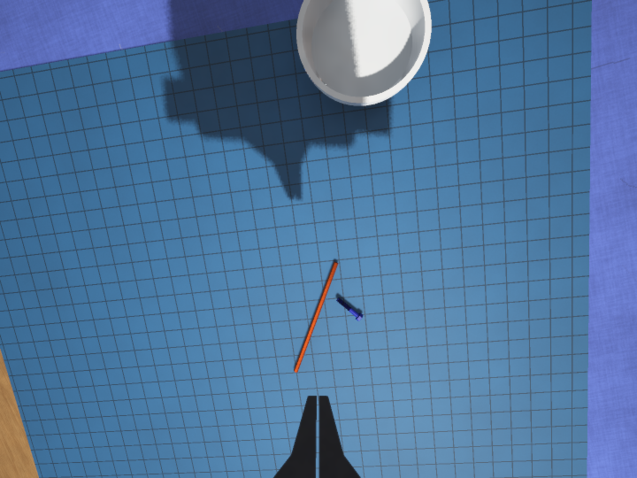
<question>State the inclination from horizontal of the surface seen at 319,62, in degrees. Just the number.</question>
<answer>1</answer>
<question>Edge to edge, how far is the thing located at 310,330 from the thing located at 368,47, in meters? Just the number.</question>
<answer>0.093</answer>
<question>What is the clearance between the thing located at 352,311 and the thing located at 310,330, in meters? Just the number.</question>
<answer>0.007</answer>
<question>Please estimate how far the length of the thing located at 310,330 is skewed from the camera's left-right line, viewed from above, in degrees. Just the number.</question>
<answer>71</answer>
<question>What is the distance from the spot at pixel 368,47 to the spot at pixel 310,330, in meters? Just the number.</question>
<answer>0.173</answer>
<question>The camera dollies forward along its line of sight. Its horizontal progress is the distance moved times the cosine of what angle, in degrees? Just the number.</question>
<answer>79</answer>
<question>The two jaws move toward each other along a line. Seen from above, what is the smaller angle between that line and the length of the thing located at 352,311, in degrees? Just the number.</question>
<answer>39</answer>
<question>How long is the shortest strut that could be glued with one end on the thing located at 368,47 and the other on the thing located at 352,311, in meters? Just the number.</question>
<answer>0.115</answer>
